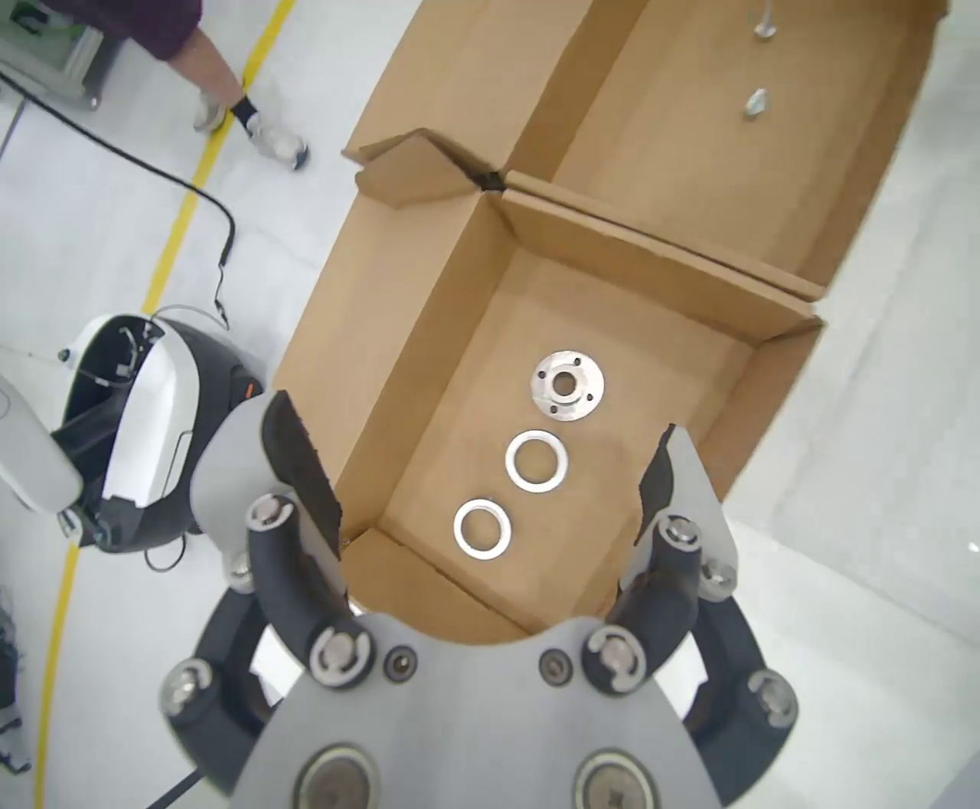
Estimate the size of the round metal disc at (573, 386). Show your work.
Physical size ≈ 5.6 cm
Edges: (530, 386), (603, 386)
Size in the image = 603 − 530 = 73 px
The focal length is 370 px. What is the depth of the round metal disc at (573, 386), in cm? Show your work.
Depth = focal length × physical size / size in the image = 370 × 5.6 / 73 = 28.4 cm
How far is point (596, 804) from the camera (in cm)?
4.5
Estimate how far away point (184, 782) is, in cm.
43.0
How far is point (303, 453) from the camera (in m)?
0.099
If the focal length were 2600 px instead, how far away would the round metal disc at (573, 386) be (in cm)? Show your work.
Depth = focal length × physical size / size in the image = 2600 × 5.6 / 73 = 199.5 cm
